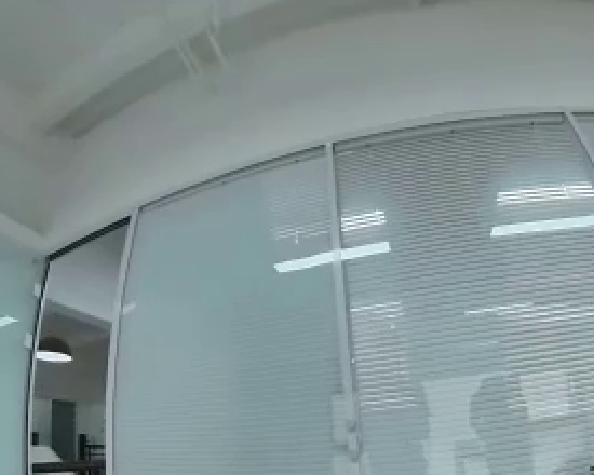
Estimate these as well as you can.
For the spot at (357, 413) and the spot at (264, 59), which is farther from the camera?
Answer:
The spot at (264, 59).
Estimate depth: the spot at (530, 460).
Answer:
0.633 metres.
How much more depth does the spot at (171, 80) have than the spot at (420, 439)?
Answer:
1.959 metres.
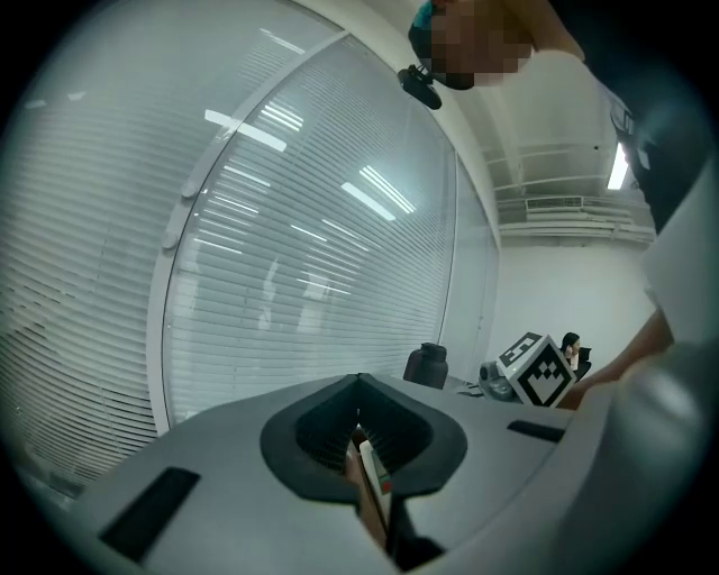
For the spot at (458, 352) and the spot at (456, 279), which is farther from the camera?
Answer:
The spot at (458, 352).
Estimate depth: the spot at (285, 334).
Answer:
0.384 metres.
How much more depth does the spot at (503, 323) have than the spot at (484, 258)?
Answer:
0.541 metres.
